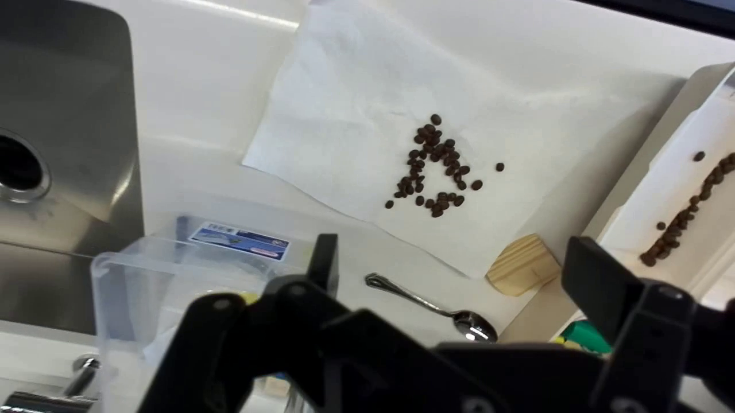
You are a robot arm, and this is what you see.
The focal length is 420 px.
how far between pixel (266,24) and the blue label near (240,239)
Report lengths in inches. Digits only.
7.9
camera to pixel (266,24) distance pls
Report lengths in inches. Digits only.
13.6
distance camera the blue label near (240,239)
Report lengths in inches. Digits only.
16.6
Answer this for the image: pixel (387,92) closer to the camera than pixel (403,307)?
Yep.
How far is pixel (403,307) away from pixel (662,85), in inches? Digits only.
13.1
